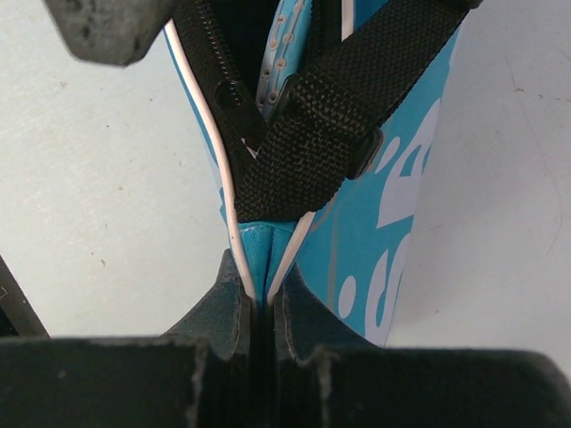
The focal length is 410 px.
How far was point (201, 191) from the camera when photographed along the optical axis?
28.1 cm

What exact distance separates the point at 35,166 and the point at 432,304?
0.31 meters

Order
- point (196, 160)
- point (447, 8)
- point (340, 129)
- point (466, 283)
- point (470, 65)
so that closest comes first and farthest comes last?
point (340, 129) < point (447, 8) < point (196, 160) < point (470, 65) < point (466, 283)

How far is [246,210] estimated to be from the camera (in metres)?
0.10

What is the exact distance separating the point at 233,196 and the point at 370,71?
0.04 metres

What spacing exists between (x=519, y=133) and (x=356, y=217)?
21.7 cm

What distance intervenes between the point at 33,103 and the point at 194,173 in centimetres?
11.1

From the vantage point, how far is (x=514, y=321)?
1.158 feet

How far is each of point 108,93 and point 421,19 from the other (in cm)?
21.8

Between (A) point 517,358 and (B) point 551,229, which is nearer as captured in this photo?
(A) point 517,358

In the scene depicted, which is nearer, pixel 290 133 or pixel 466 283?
pixel 290 133

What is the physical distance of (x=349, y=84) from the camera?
0.09 m

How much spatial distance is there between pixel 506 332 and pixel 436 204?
0.13 m

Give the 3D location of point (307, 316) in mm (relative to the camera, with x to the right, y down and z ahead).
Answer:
(5, 22, 88)

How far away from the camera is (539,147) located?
33.6 cm

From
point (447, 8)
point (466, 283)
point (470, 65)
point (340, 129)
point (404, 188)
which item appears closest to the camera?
point (340, 129)

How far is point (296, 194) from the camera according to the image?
0.308 feet

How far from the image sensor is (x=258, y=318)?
3.63 inches

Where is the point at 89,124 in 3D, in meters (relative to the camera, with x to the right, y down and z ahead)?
(-0.129, -0.059, 0.259)

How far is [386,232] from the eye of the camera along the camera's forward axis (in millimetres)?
229

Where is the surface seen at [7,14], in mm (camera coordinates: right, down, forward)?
(-172, -124, 241)

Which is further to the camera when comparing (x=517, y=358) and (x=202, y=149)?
(x=202, y=149)

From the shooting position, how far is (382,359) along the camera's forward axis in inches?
1.31
